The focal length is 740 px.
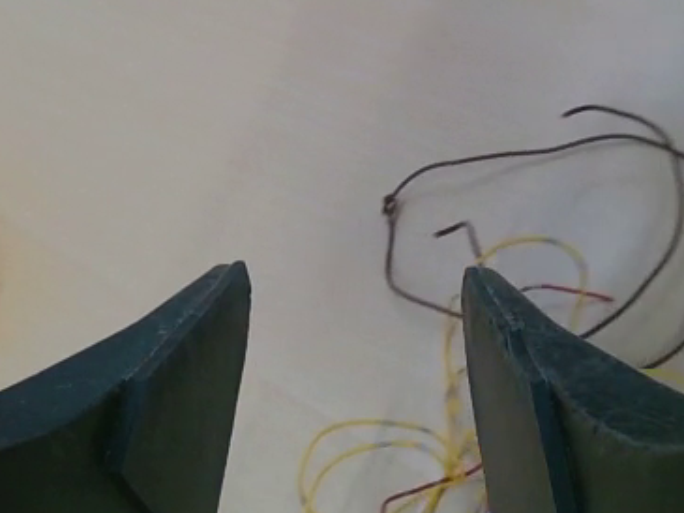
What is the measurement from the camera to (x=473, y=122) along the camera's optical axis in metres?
0.301

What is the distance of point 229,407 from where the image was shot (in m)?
0.133

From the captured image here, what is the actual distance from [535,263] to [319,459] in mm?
110

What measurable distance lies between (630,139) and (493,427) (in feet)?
0.667

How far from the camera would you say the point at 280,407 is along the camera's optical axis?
295 millimetres

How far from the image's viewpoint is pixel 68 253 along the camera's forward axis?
1.173ft

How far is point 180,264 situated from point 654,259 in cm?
19.8

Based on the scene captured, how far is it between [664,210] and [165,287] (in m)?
0.210

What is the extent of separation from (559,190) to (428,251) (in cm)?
5.7

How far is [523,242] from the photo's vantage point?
279mm

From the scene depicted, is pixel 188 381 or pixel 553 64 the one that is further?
pixel 553 64

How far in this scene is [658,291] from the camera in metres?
0.256

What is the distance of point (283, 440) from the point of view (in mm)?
291

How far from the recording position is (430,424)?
27.2 cm

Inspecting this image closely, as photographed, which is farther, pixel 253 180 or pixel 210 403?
pixel 253 180

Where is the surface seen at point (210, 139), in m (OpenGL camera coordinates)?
(-0.062, 0.056, -0.347)

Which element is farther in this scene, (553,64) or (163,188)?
(163,188)

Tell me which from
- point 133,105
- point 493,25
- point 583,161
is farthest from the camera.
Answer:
point 133,105

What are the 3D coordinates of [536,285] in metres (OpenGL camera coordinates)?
(0.073, -0.011, -0.271)

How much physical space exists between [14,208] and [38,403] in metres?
0.327

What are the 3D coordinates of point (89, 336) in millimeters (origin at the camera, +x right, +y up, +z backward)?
(-113, -35, -339)

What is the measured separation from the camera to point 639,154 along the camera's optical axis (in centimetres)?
27.2

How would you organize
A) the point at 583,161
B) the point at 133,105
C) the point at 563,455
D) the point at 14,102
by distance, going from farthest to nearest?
1. the point at 14,102
2. the point at 133,105
3. the point at 583,161
4. the point at 563,455
